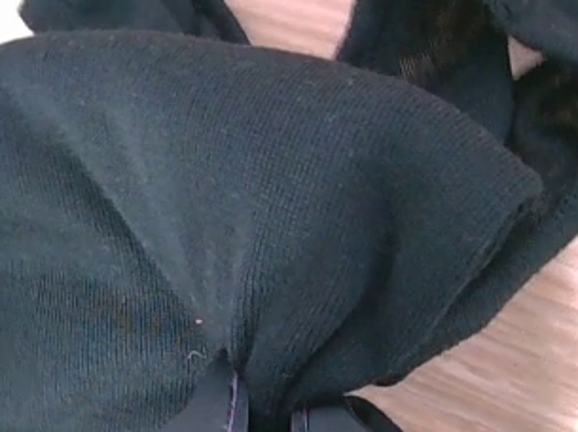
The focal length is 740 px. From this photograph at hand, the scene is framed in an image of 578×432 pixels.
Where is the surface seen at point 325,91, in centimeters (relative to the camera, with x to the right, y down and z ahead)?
(0.6, -1.9, 11.8)

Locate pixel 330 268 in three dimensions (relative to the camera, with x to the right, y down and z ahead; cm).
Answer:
(0.6, 0.8, 11.3)

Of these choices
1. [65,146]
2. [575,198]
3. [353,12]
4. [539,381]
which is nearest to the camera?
[65,146]

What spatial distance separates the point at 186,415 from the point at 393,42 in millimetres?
119

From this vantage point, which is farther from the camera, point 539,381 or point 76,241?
point 539,381

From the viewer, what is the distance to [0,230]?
14.8cm

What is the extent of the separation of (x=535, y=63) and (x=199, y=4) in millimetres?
98

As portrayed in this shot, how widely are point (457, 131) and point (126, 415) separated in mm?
85

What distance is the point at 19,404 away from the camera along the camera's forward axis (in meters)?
0.151

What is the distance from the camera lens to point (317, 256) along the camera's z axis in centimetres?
11.3

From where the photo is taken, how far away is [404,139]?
115mm

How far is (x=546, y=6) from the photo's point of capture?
17.0cm

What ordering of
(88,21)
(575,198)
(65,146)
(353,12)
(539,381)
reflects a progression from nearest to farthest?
1. (65,146)
2. (575,198)
3. (353,12)
4. (539,381)
5. (88,21)

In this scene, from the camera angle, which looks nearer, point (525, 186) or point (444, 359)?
point (525, 186)

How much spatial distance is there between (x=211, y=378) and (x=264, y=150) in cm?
3.7

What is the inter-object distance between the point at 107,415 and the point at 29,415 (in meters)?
0.018

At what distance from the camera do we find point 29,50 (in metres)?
0.140

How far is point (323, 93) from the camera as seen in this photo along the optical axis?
0.118 metres

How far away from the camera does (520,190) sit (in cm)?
11.7

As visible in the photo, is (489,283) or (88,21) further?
(88,21)

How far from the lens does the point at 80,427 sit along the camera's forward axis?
0.150 meters

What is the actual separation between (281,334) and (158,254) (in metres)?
0.032

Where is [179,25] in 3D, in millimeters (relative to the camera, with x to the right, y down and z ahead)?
(-32, -55, 222)
